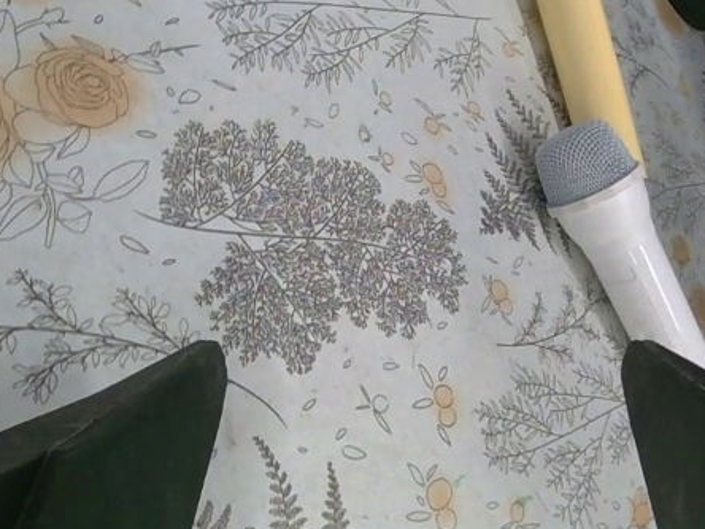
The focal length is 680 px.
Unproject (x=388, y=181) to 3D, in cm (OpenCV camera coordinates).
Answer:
(1.5, -3.4, 28.0)

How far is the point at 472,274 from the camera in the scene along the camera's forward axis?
29.4 cm

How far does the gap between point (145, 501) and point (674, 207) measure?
40.1cm

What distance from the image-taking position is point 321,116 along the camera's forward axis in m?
0.268

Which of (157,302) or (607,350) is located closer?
(157,302)

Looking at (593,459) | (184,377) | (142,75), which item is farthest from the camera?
(593,459)

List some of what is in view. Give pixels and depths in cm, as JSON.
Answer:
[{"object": "long cream-yellow plastic microphone", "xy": [562, 0], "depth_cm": 35.6}, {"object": "slim white plastic microphone", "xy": [626, 254], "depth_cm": 31.6}]

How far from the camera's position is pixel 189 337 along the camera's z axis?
0.702 ft

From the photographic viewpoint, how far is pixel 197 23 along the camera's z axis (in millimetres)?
246

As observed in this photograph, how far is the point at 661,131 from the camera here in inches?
17.38

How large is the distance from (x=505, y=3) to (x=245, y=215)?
0.218 m

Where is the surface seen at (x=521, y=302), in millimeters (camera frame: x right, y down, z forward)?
(78, 18, 308)

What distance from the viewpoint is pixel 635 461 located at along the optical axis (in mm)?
327

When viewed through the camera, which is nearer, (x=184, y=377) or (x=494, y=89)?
(x=184, y=377)

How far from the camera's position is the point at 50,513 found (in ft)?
0.281

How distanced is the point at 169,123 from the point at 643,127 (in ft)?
1.056

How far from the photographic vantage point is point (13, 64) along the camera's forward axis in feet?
0.676

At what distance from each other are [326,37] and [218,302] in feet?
0.406
